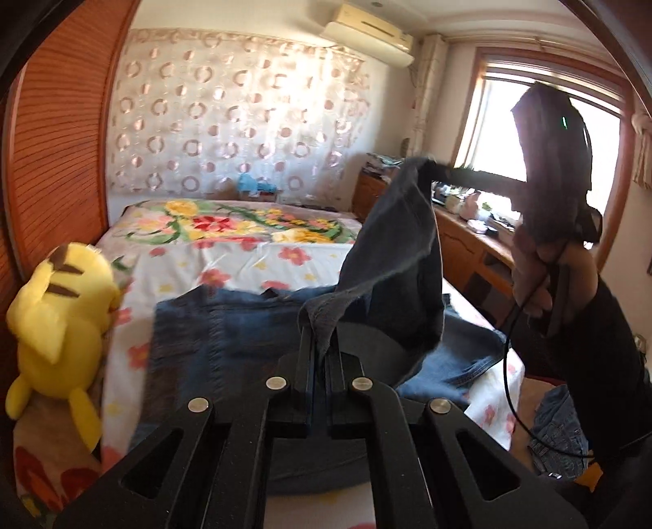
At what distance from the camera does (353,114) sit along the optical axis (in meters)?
1.993

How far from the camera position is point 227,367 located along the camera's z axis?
23.9 centimetres

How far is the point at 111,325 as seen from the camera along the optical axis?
0.461m

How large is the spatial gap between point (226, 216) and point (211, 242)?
2.801 ft

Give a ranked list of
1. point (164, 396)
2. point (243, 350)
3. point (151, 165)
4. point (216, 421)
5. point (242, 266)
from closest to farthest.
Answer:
point (216, 421) < point (164, 396) < point (243, 350) < point (242, 266) < point (151, 165)

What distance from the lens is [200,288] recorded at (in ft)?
0.965

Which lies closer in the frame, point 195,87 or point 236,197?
point 195,87

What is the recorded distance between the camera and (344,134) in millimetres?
2070

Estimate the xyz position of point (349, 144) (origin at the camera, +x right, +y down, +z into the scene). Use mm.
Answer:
(266, -1225, 2151)

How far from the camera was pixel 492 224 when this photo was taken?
1.525 metres

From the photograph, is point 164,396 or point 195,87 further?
point 195,87

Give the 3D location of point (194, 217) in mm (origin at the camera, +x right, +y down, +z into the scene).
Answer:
(-651, -290, 1154)

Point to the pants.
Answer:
(392,259)

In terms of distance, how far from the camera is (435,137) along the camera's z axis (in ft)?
6.436

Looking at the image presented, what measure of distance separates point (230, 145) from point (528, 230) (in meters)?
2.158

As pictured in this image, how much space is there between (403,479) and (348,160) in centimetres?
248.9

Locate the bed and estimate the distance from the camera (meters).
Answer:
[244, 259], 0.458 meters

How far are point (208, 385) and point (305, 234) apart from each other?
44.16 inches

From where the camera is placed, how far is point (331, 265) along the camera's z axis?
0.518 meters
